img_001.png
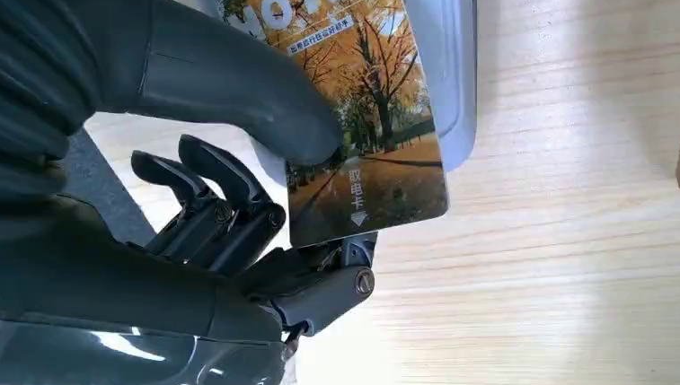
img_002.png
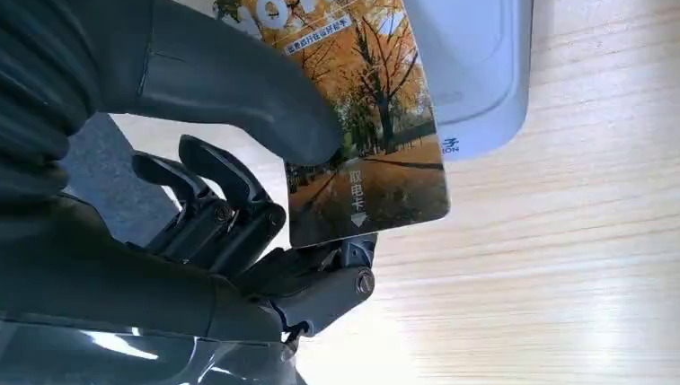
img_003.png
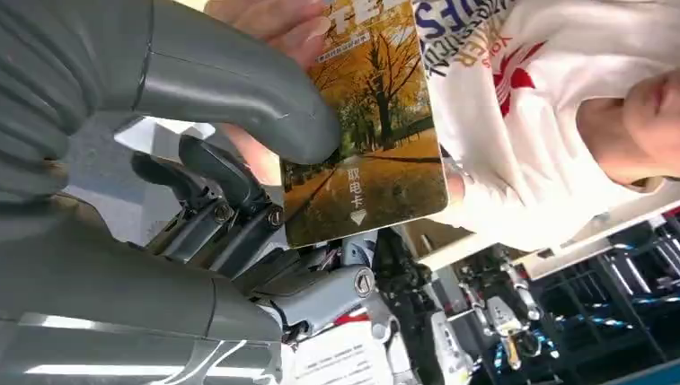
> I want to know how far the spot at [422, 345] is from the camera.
Approximately 1.738 m.
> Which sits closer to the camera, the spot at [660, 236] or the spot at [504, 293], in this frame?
The spot at [504, 293].
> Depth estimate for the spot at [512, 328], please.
Approximately 3.585 m.
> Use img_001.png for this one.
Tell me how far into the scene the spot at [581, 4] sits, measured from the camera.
Approximately 0.133 m.
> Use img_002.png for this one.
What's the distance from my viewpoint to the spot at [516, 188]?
Approximately 0.164 m.
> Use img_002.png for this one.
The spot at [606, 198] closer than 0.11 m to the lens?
No.
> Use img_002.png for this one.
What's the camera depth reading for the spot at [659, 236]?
Approximately 0.163 m.
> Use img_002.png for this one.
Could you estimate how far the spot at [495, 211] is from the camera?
Approximately 0.172 m.
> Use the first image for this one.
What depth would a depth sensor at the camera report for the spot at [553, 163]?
Approximately 0.168 m.
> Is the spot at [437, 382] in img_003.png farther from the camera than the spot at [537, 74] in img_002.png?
Yes.
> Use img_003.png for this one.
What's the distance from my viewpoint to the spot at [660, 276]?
Approximately 4.814 m.
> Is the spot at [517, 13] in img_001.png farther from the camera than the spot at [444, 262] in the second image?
No.
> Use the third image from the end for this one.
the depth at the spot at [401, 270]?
Approximately 0.221 m.
